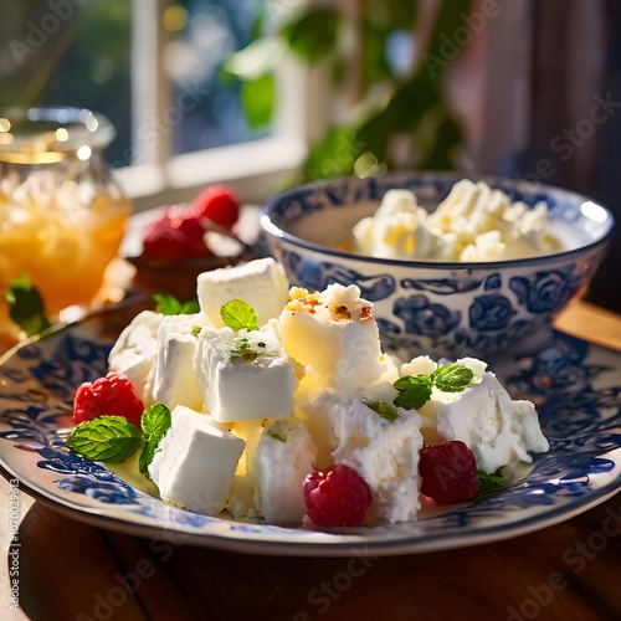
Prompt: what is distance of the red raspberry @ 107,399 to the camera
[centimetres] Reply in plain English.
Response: Looking through the camera, the red raspberry @ 107,399 is about 56.7 cm away.

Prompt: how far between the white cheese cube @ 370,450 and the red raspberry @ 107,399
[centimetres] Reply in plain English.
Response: The white cheese cube @ 370,450 and the red raspberry @ 107,399 are 10.4 cm apart.

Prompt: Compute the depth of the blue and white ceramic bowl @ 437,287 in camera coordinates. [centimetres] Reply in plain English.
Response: From where the picture was taken, the blue and white ceramic bowl @ 437,287 is about 61.9 cm away.

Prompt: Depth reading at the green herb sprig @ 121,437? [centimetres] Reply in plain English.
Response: From the look of it, the green herb sprig @ 121,437 is 54.8 cm from the camera.

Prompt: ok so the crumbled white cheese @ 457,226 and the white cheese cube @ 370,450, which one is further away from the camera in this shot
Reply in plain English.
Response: Between the crumbled white cheese @ 457,226 and the white cheese cube @ 370,450, the more distant from the lens is the crumbled white cheese.

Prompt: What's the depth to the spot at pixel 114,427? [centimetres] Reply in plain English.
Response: The spot at pixel 114,427 appears at a camera distance of 54.9 cm.

